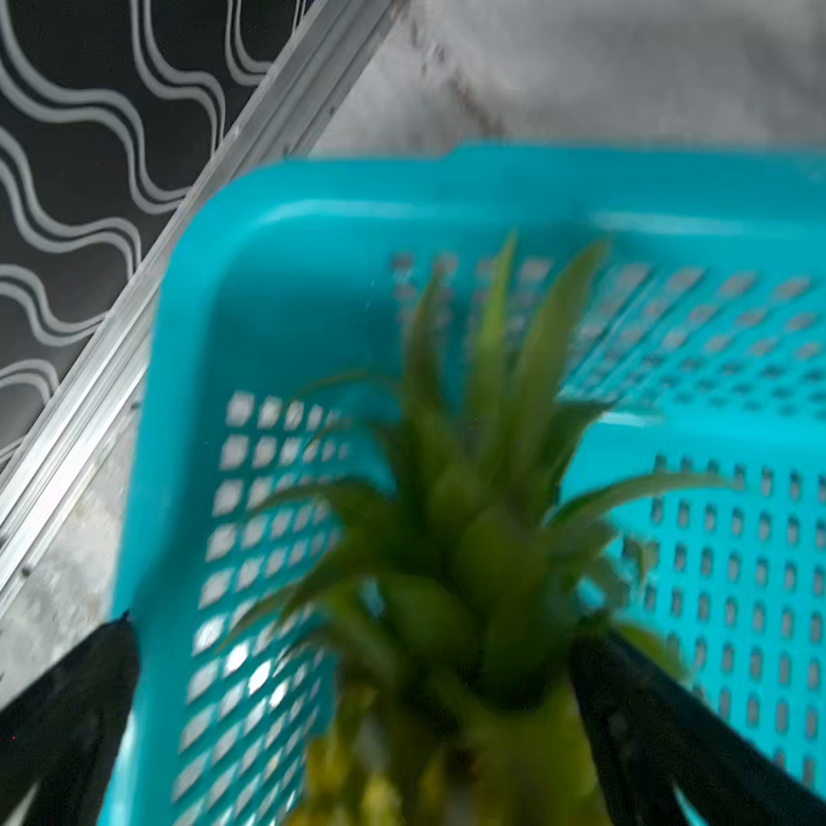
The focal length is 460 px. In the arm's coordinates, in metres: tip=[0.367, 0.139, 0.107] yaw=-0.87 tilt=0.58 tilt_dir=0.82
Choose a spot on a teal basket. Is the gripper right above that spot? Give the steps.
Teal basket: at (811, 308)
Going straight down, the gripper lands at: (376, 550)
Gap right in the image: about 0.104 m
Gap up in the image: about 0.069 m
Image right, in the arm's axes = (cos(yaw), sin(yaw)) = (cos(-0.87), sin(-0.87)) = (0.645, -0.764)
Image up, in the arm's axes = (-sin(yaw), cos(yaw)) = (0.764, 0.645)
Move = gap right * image right + gap up * image up = 0.104 * (0.645, -0.764) + 0.069 * (0.764, 0.645) = (0.120, -0.035) m
New position = tip + move = (0.367, 0.139) + (0.120, -0.035) = (0.487, 0.104) m
Length of the move = sqrt(0.120^2 + (-0.035)^2) = 0.125 m
Lined up (within 0.02 m)? 0.125 >= 0.02, so no
